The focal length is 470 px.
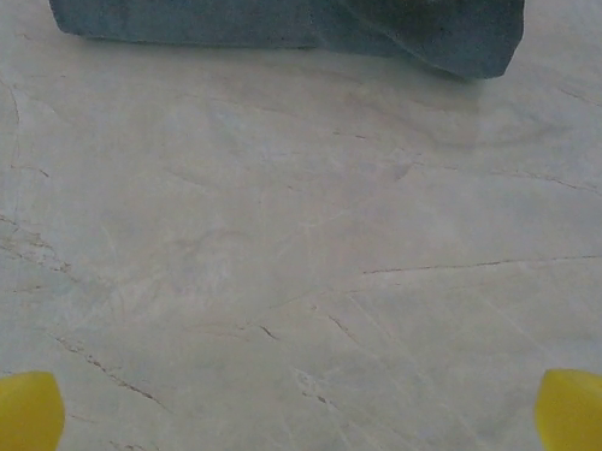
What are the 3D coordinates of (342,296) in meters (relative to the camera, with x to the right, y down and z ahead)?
(0.014, 0.024, 0.164)

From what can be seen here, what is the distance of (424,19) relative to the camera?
206 millimetres

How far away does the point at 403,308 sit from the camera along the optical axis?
0.161 m

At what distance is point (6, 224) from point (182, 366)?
9.4 cm

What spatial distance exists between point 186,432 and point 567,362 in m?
0.120

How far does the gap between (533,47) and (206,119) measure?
0.181 m

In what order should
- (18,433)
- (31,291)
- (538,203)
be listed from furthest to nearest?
(538,203)
(31,291)
(18,433)

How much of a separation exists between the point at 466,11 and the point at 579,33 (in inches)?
4.22

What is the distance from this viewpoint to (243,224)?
0.181 meters

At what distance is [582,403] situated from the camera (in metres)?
0.081

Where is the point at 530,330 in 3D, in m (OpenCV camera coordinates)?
(0.076, 0.035, 0.157)

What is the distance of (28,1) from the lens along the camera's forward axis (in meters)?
0.278

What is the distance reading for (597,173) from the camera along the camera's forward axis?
0.200m

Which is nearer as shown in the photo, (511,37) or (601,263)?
(601,263)

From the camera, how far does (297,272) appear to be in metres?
0.169

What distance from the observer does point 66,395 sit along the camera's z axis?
142mm

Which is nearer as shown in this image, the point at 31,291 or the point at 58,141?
the point at 31,291

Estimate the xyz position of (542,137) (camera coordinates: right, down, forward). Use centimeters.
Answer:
(10.9, -4.0, 21.3)

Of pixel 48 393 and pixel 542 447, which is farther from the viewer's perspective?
pixel 542 447

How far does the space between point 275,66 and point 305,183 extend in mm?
81

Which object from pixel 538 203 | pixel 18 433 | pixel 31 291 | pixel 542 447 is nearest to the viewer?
pixel 18 433

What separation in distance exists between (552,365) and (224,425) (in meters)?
0.103

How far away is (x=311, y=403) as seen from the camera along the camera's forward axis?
0.466 ft
